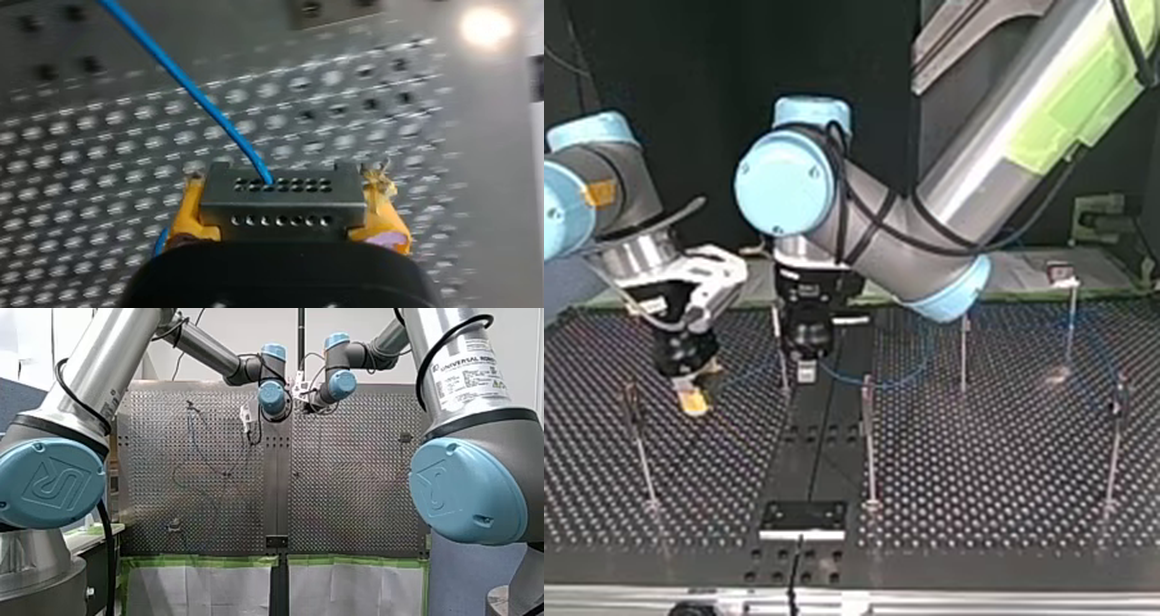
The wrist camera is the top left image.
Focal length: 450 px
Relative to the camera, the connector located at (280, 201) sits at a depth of 12 cm.
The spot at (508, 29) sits 26 cm from the camera.
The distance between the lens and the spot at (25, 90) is 30 cm.
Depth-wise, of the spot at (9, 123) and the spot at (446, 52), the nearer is the spot at (446, 52).
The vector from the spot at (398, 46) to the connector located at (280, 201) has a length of 18 cm.
